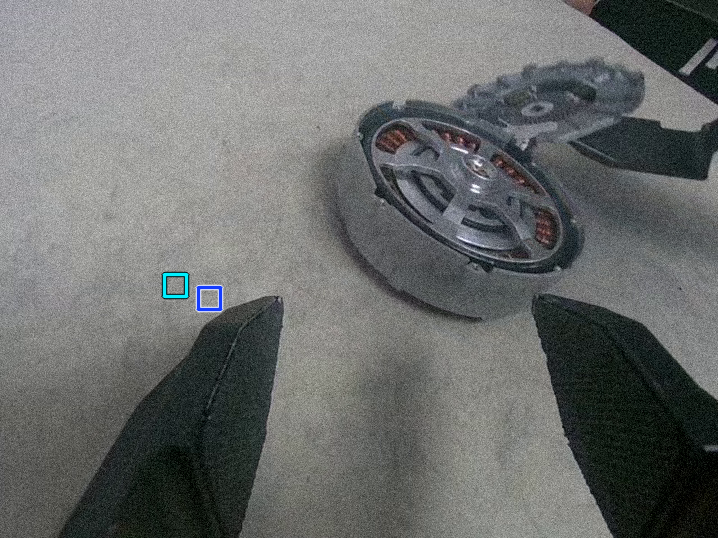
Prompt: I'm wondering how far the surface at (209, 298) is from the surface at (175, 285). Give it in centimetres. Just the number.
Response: 1

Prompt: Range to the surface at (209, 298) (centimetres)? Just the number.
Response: 12

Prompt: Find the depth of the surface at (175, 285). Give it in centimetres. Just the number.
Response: 12

